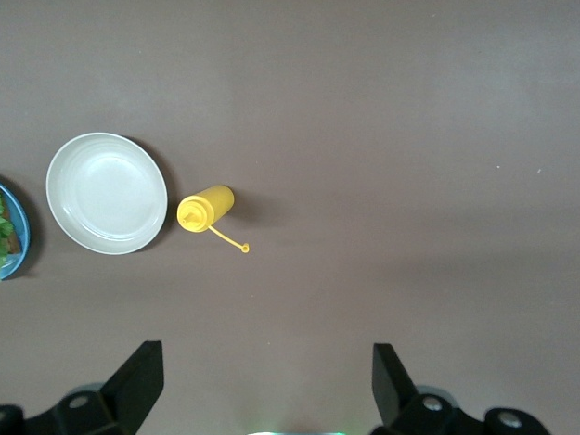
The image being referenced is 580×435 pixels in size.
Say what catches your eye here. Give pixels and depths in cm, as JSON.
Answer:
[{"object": "blue plate", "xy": [20, 238], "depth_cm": 61.5}]

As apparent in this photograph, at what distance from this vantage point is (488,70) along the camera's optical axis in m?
0.529

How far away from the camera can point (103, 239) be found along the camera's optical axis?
1.987ft

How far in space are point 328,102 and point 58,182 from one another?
0.452 m

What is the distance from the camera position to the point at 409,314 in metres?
0.620

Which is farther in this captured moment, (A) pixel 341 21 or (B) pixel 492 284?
(B) pixel 492 284

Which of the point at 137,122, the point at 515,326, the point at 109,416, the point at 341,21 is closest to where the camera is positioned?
the point at 109,416

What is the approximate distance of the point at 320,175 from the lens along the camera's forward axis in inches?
22.67

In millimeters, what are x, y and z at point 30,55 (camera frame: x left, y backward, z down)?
(403, -560, -252)

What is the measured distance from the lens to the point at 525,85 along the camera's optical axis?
53.1cm

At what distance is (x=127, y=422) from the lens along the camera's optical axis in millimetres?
118

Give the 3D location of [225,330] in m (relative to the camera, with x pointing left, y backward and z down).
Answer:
(0.115, -0.646, 0.204)

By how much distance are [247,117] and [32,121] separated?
1.153 ft

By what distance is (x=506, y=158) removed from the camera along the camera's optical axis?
0.554m

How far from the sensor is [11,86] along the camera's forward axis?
57.2 cm

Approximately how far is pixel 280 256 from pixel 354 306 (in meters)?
0.156

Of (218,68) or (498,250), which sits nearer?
(218,68)

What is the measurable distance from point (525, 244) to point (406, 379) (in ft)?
1.909
